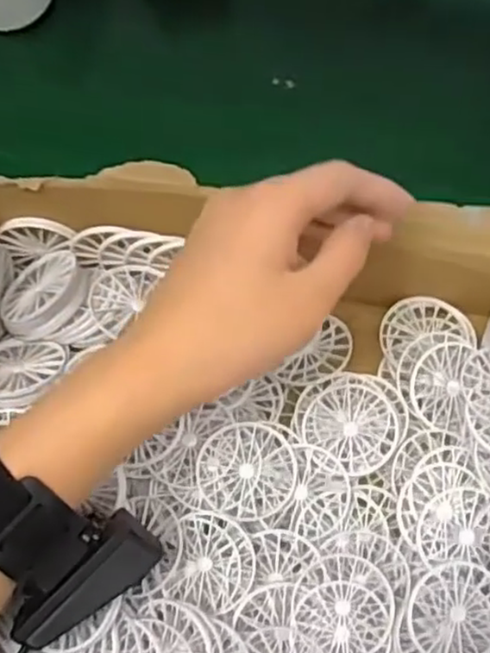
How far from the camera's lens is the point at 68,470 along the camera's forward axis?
0.859 ft

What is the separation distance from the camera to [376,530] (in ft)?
1.12

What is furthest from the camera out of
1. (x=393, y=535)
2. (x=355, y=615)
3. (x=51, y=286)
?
(x=51, y=286)

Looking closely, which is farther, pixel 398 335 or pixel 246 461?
pixel 398 335

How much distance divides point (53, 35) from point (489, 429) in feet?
1.38

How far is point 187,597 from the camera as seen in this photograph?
31.7 centimetres

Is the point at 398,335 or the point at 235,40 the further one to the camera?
the point at 235,40

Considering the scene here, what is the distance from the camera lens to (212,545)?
1.062 feet

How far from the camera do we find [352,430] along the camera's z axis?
0.35 metres

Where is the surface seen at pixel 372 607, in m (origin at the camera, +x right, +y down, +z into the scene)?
(0.063, 0.140, 0.312)

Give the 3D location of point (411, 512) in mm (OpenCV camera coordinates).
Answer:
(87, 97, 335)

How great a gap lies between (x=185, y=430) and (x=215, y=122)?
39.3cm

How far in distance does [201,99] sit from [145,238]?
11.93 inches

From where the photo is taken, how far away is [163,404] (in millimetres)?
272

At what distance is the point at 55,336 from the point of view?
0.38 metres

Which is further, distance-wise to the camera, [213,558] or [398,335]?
[398,335]

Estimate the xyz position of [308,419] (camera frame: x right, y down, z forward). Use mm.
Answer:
(35, 52, 363)

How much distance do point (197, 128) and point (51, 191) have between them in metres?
0.32

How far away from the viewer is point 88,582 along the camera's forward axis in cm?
28.1

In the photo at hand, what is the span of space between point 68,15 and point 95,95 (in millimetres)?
59

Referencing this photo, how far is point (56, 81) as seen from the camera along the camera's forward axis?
22.14 inches

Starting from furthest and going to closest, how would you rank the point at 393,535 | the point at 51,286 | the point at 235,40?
the point at 235,40, the point at 51,286, the point at 393,535

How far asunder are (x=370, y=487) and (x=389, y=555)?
1.48 inches
